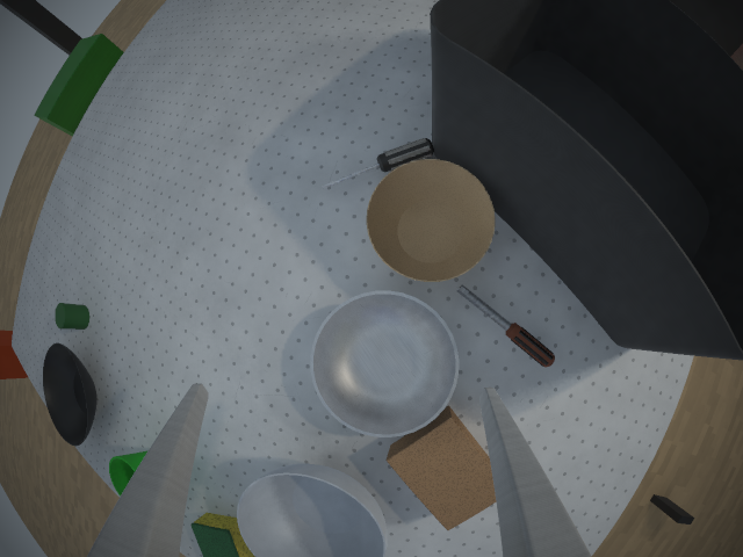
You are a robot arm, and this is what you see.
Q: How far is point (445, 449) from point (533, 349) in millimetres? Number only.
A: 125
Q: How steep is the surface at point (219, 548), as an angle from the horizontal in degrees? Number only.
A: 0
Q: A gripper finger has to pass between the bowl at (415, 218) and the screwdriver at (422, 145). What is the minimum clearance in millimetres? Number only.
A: 32
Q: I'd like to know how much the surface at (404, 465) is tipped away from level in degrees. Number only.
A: 0
